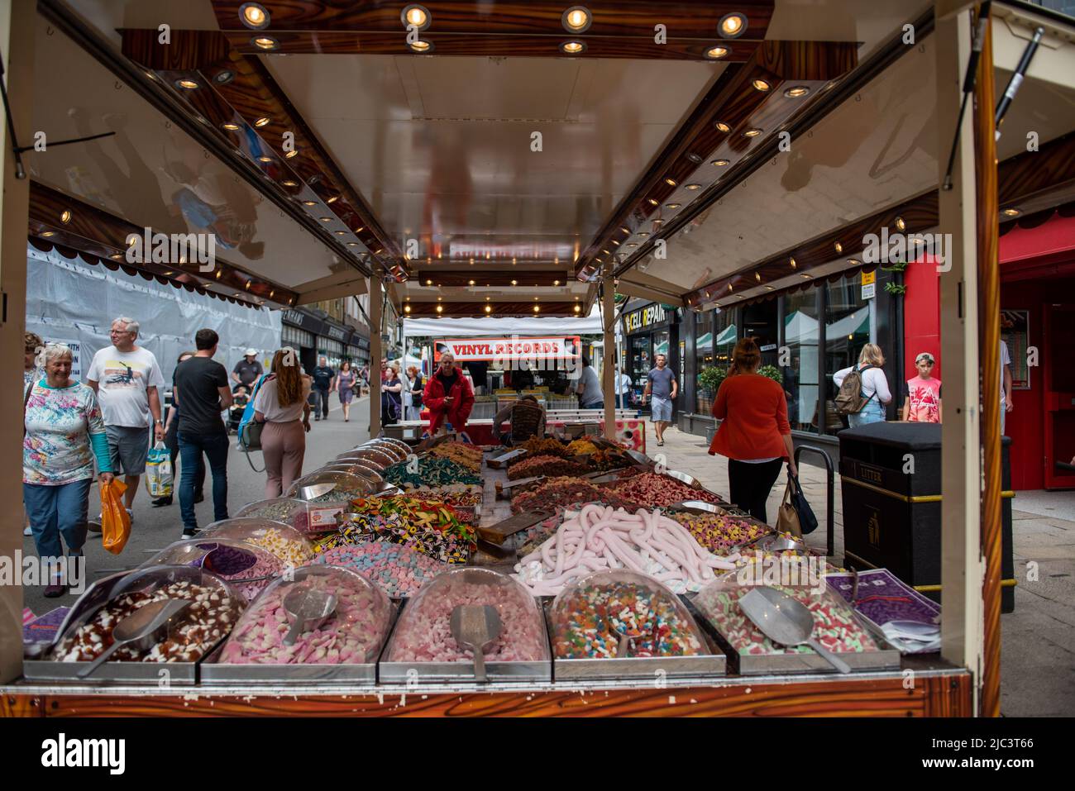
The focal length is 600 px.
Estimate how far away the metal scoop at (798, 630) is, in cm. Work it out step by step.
Endpoints: (738, 600), (850, 668)
True span ≈ 39.0 cm
Span in the image = √((850 - 738)² + (668 - 600)²) = 131 px
Distance = focal length · true span / span in the image = 600 · 39.0 / 131 = 178.6 cm
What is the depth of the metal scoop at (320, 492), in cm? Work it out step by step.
Endpoints: (301, 494), (335, 487)
True span ≈ 21.4 cm
Span in the image = √((335 - 301)² + (494 - 487)²) = 35 px
Distance = focal length · true span / span in the image = 600 · 21.4 / 35 = 366.9 cm
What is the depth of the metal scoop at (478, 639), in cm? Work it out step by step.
Endpoints: (477, 604), (477, 681)
True span ≈ 22.9 cm
Span in the image = 681 - 604 = 77 px
Distance = focal length · true span / span in the image = 600 · 22.9 / 77 = 178.4 cm
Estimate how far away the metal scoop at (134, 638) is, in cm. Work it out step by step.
Endpoints: (79, 678), (184, 599)
True span ≈ 37.9 cm
Span in the image = √((184 - 79)² + (678 - 599)²) = 131 px
Distance = focal length · true span / span in the image = 600 · 37.9 / 131 = 173.6 cm
